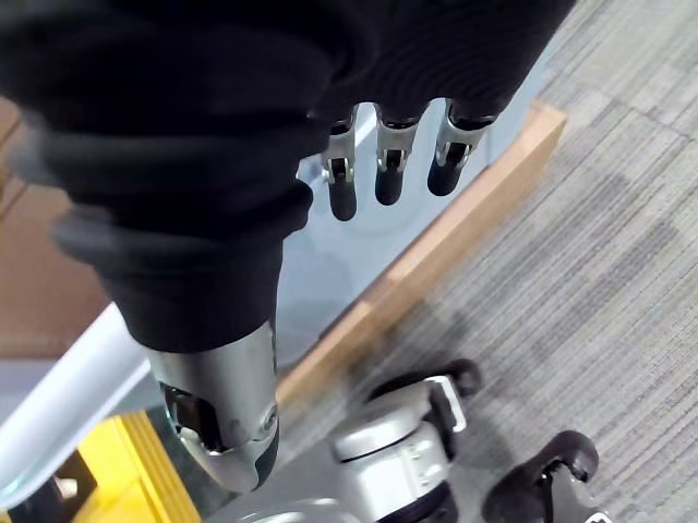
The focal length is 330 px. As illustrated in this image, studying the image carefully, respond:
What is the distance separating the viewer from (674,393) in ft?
1.459

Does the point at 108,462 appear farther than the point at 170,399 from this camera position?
Yes

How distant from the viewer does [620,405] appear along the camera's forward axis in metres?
0.464

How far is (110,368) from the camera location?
0.464 feet

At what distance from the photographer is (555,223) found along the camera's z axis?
0.539 metres

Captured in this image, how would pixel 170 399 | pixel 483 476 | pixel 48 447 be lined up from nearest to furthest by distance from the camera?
pixel 170 399
pixel 48 447
pixel 483 476

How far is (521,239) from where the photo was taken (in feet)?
1.810

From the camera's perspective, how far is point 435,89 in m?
0.069

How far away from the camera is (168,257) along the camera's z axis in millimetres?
48

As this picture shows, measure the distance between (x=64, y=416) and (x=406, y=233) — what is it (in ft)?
1.102

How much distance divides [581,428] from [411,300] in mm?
301

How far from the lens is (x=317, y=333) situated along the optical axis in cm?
42.0

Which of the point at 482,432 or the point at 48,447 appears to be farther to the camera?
the point at 482,432

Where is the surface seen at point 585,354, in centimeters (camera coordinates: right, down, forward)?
(36.5, 12.1, 49.0)

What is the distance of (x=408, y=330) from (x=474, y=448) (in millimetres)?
206

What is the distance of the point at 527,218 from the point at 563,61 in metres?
0.300

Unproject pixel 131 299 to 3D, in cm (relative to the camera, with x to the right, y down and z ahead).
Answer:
(-3.2, 0.4, 5.1)

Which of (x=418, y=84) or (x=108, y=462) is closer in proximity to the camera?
(x=418, y=84)

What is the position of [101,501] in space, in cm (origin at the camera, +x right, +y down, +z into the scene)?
(-34.4, 33.3, 47.5)

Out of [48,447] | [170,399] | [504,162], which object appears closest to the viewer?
[170,399]

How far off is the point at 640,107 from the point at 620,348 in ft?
1.283

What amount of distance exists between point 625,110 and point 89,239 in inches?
29.53

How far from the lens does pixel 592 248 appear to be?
0.513 metres
